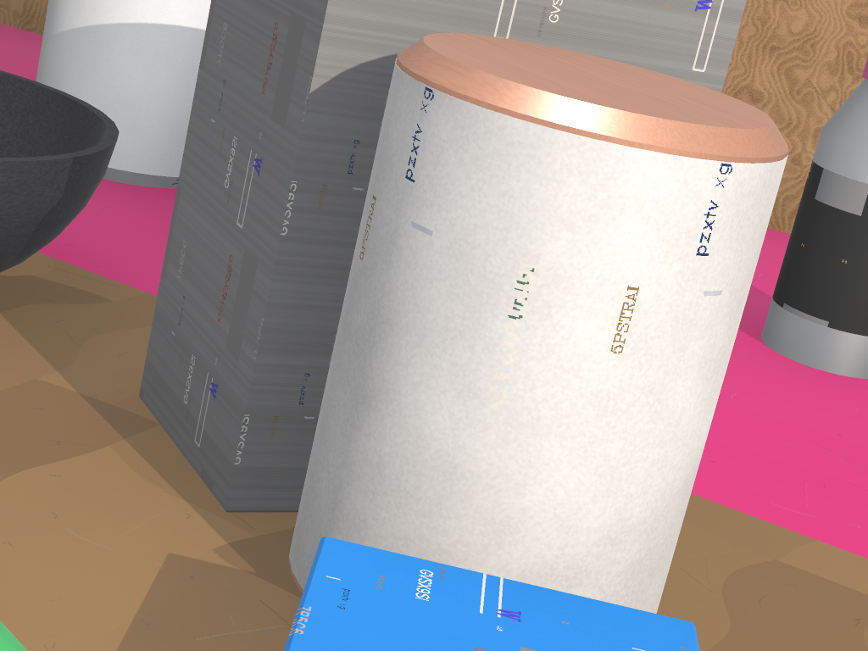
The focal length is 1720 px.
<question>Guess how far the can at pixel (538, 316) is from the lens. Use metres. Return JSON.</question>
<answer>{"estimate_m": 0.291}</answer>
<question>Check: the surface at (641, 148) nearer than 0.1 metres to camera? Return JSON.</question>
<answer>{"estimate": false}</answer>
<question>Along the viewing direction, how far away is the surface at (497, 381) (metres)? Return JSON.</question>
<answer>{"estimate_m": 0.295}</answer>
<question>Guess how far the surface at (257, 18) is from the lens. Use metres. Return JSON.</question>
<answer>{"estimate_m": 0.364}</answer>
<question>In this picture, how far from the camera is the surface at (714, 354) (metres)? Return JSON.</question>
<answer>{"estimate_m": 0.309}</answer>
<question>Which is nearer to us in this shot, the surface at (762, 171) or the surface at (36, 29)? Return JSON.</question>
<answer>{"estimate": "surface at (762, 171)"}</answer>
